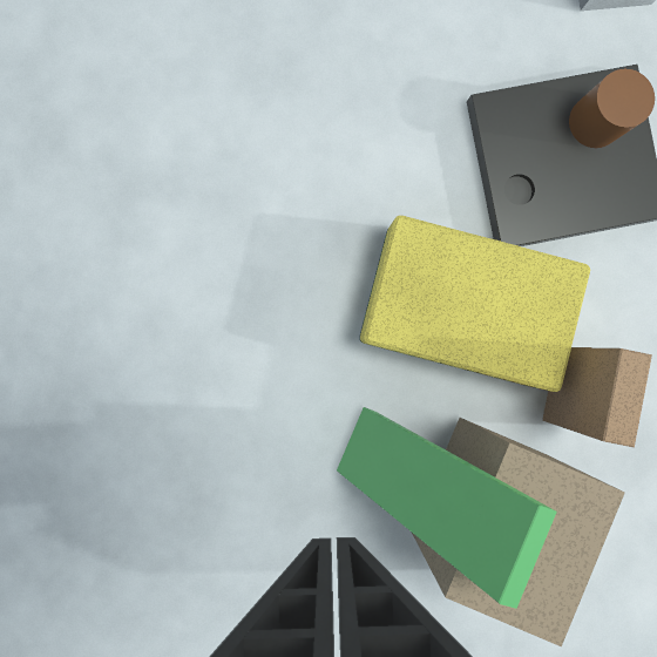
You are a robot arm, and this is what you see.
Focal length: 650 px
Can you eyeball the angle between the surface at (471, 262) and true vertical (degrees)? 90 deg
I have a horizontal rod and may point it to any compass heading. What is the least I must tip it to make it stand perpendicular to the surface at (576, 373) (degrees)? 0 deg
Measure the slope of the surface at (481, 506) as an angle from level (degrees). 65 deg
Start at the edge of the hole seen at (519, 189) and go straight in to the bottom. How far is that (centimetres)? 0.6 centimeters
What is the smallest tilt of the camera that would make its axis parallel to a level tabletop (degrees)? 88 deg
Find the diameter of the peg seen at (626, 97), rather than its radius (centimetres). 3.2 centimeters
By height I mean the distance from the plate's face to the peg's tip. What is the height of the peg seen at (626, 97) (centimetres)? 3.9 centimeters
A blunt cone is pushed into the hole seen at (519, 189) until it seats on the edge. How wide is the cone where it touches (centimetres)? 1.9 centimeters
